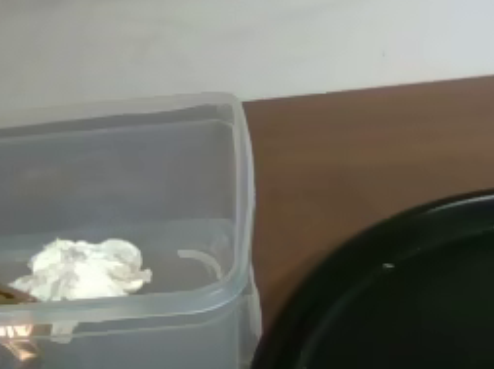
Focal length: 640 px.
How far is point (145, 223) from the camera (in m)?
0.423
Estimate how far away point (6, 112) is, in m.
0.639
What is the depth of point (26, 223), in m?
0.425
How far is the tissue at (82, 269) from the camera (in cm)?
38.7
